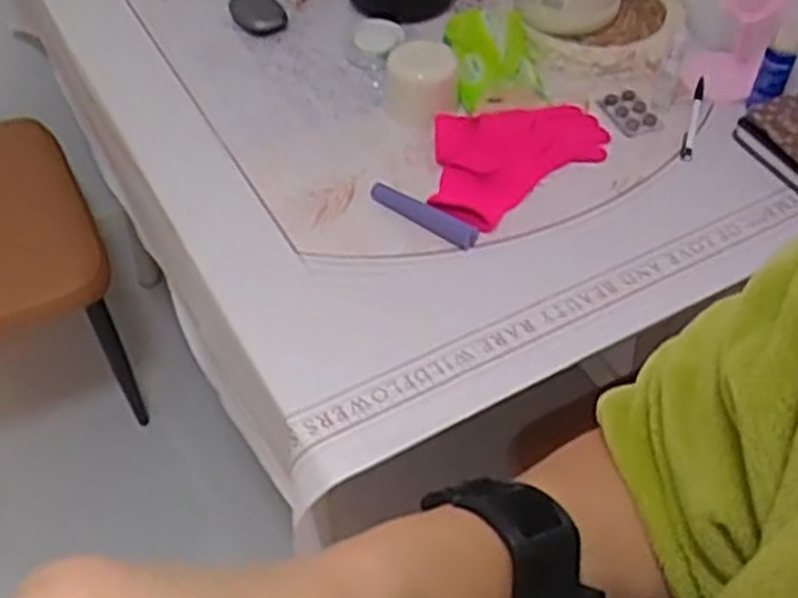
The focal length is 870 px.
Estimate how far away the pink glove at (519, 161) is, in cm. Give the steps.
Opposite edges: (434, 155), (610, 140)
Physical size ≈ 19.5 cm
Size in the image = sqrt((610 - 434)^2 + (155 - 140)^2) = 177 px
Distance = focal length * physical size / size in the image = 870 * 19.5 / 177 = 95.8 cm
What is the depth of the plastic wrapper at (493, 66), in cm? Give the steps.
Opposite edges: (479, 8), (500, 102)
Physical size ≈ 11.3 cm
Size in the image = sqrt((500 - 479)^2 + (102 - 8)^2) = 96 px
Distance = focal length * physical size / size in the image = 870 * 11.3 / 96 = 102.4 cm
